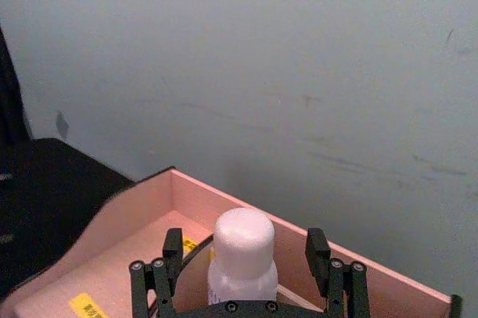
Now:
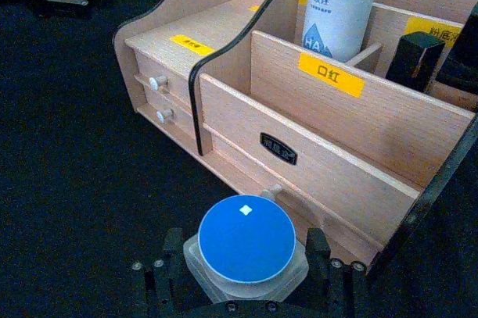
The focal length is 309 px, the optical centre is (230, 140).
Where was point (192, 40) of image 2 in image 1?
[93, 304]
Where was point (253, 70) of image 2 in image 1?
out of view
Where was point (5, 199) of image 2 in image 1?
out of view
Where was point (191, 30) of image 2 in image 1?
[96, 283]
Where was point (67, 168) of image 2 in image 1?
out of view
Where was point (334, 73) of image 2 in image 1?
out of view
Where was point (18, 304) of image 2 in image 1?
out of view
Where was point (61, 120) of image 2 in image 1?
out of view
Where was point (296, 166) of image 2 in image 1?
out of view
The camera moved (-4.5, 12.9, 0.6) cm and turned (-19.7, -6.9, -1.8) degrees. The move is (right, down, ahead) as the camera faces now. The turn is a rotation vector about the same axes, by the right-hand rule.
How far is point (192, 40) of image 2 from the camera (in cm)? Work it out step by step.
Same point in image 1: (93, 304)
Lens distortion: small
Without the rotation = (93, 304) rotated by (19.7, 6.9, 1.8) degrees = (144, 178)
Disparity in y = 178 - 40 = 138 px
Pixels from centre = 178 - 140 = 38 px
Depth = (focal length · move down - pixels from centre · move ahead) / disparity = (309 · 12.9 - 38 · 0.6) / 138 = (3986.1 - 22.8) / 138 = 3963.3 / 138 = 28.7 cm
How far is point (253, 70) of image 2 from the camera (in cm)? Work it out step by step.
Same point in image 1: out of view, so can't triangulate
Estimated depth ≈ 26.4 cm
